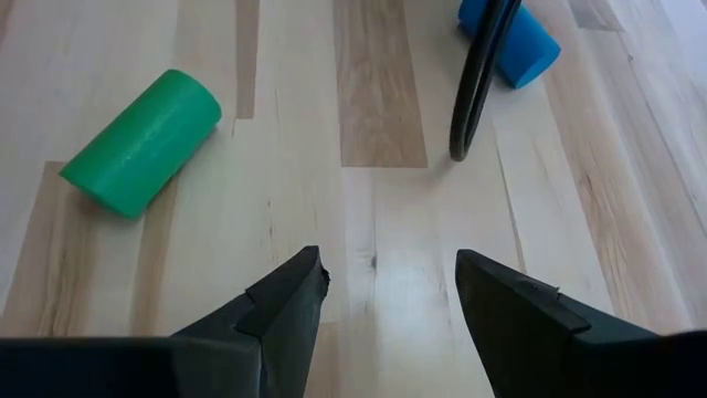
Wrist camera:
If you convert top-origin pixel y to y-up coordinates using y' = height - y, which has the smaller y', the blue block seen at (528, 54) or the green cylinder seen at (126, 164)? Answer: the green cylinder
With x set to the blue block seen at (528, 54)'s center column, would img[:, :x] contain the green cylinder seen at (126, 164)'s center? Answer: yes
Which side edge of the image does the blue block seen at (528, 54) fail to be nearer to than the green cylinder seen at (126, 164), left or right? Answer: left
